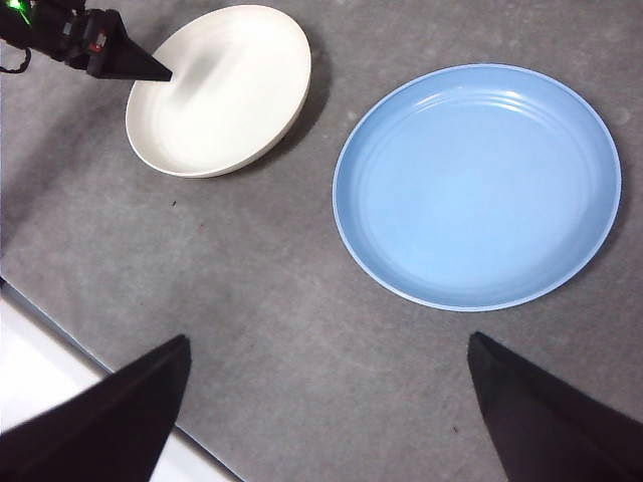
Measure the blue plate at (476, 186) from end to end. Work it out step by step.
Real span: about 19.8 cm
Endpoints: (334, 187), (620, 187)
Apparent span = 620 - 334 = 286 px
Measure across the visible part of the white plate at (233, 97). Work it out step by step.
Real span: about 19.8 cm
Endpoints: (148, 164), (293, 20)
Apparent span = sqrt((293 - 148)^2 + (164 - 20)^2) = 204 px
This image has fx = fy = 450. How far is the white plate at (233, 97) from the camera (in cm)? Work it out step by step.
Depth = focal length * real span / apparent span = 450 * 19.8 / 204 = 43.7 cm
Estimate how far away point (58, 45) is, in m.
0.393
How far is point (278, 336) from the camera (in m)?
0.355
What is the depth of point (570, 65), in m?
0.369
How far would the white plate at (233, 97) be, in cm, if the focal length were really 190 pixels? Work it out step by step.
Depth = focal length * real span / apparent span = 190 * 19.8 / 204 = 18.4 cm
